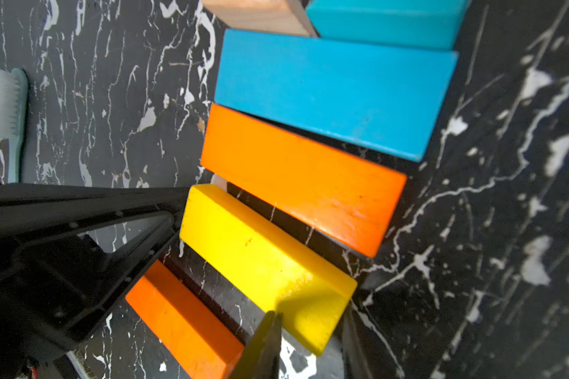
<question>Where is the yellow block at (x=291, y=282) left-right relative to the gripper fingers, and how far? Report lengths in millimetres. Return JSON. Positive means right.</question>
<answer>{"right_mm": -9}</answer>
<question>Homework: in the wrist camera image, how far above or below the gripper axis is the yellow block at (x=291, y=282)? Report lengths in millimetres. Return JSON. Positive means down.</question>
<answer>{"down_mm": -21}</answer>
